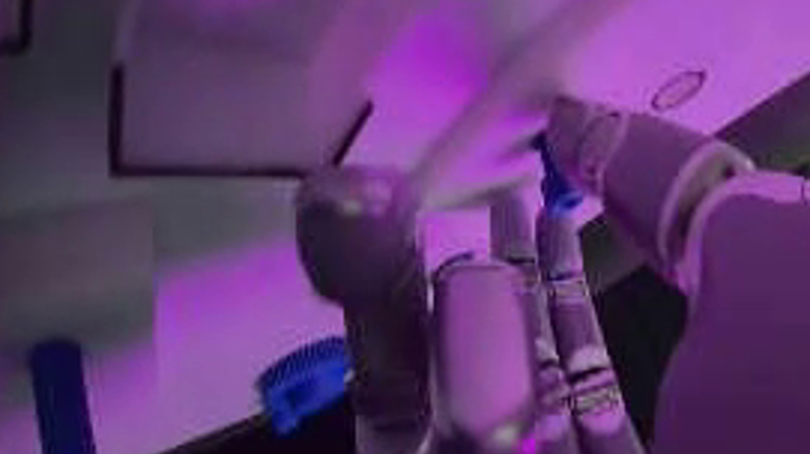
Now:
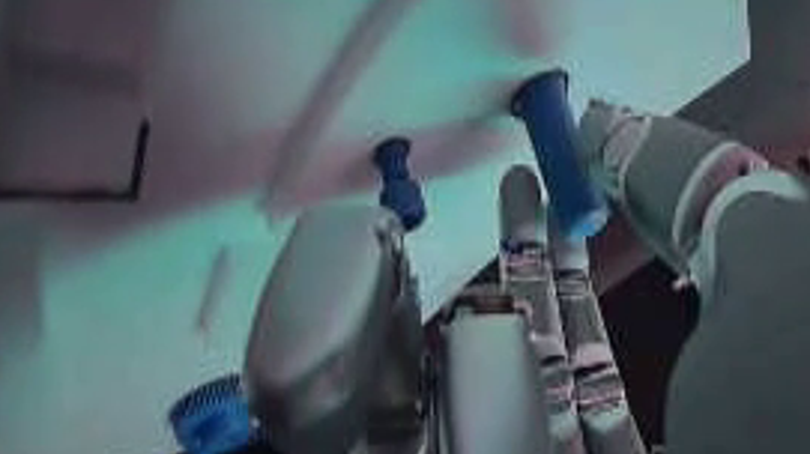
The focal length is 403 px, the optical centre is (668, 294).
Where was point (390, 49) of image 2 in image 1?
[576, 45]
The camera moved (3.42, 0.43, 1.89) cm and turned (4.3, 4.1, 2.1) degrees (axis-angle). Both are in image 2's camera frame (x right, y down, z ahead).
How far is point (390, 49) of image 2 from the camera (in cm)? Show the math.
In image 1: (576, 45)
Lens distortion: too large to triangulate
Depth by eye ≈ 7.5 cm
